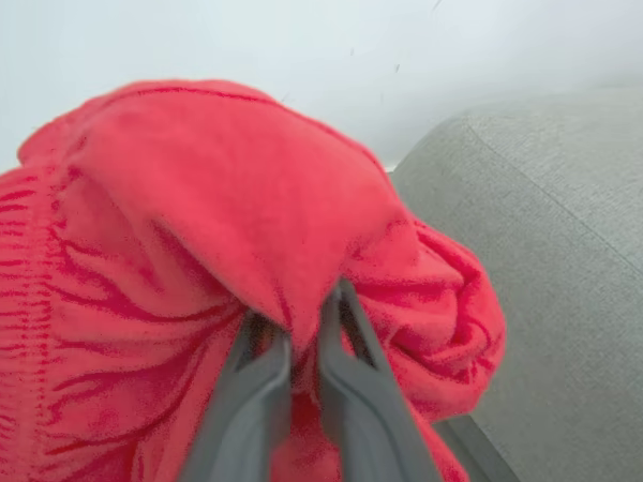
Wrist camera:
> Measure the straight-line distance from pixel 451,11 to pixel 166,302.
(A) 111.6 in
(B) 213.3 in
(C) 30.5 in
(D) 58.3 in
C
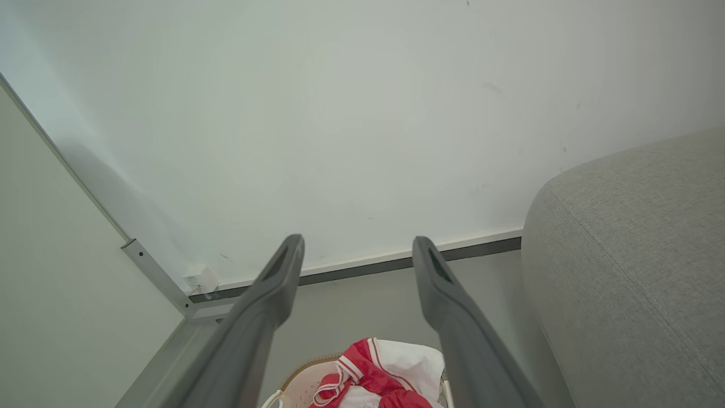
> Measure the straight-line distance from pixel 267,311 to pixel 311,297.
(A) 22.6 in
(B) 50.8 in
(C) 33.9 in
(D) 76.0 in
C
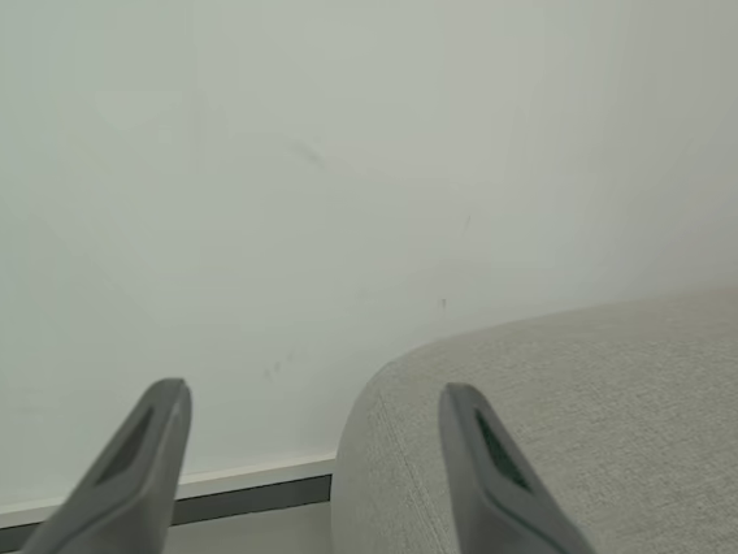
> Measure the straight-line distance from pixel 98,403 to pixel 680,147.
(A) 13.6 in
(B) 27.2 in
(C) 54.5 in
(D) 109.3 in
B
